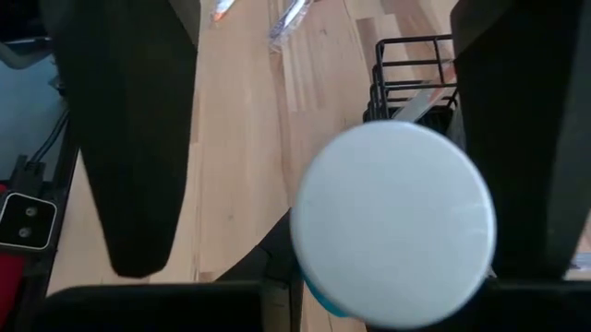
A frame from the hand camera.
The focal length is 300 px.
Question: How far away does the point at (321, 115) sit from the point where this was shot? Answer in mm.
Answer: Approximately 295 millimetres.

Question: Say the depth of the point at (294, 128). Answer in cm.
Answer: Estimated at 29.3 centimetres.

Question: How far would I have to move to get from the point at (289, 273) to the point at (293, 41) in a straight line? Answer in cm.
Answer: Somewhere around 32.0 centimetres.

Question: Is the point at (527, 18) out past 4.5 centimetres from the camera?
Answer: Yes.

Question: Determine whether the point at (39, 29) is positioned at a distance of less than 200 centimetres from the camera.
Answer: Yes.

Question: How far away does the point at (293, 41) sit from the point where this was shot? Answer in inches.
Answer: The depth is 13.3 inches.

